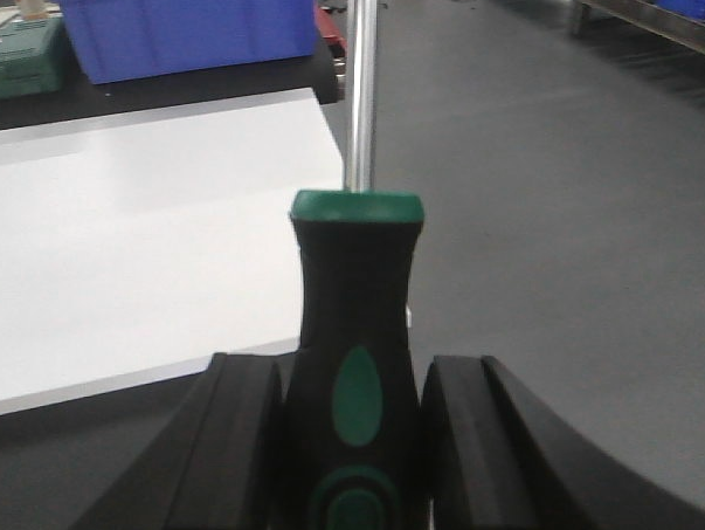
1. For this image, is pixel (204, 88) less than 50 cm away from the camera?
No
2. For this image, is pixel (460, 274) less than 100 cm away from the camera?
No
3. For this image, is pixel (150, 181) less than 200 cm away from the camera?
Yes
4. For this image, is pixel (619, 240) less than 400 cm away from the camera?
Yes
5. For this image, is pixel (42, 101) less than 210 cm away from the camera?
Yes
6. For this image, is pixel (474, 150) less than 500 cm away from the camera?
Yes
